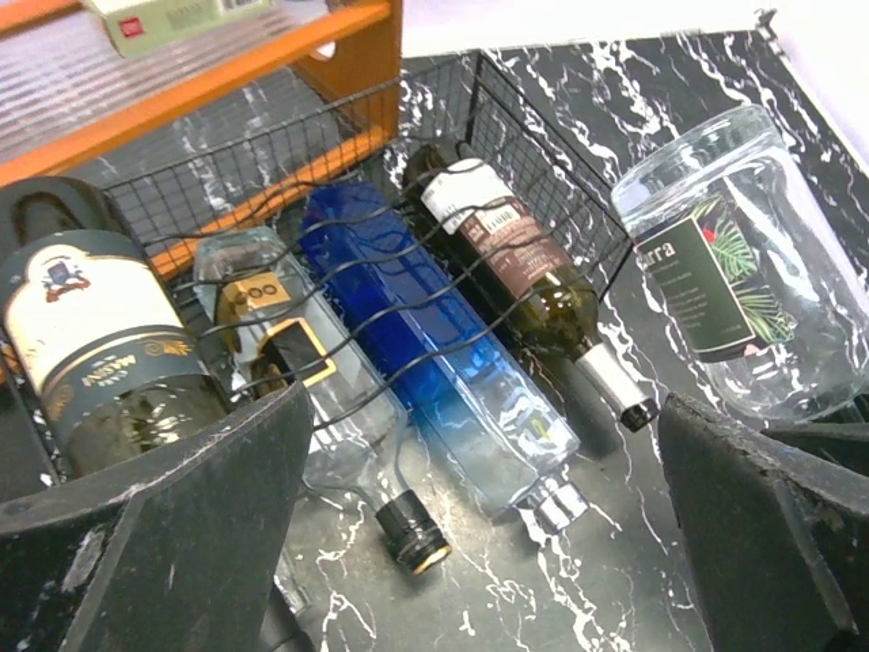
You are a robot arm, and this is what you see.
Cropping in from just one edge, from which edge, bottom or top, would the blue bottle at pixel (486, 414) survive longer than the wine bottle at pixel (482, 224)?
top

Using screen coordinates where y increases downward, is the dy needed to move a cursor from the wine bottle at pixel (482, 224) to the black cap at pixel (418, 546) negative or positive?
positive

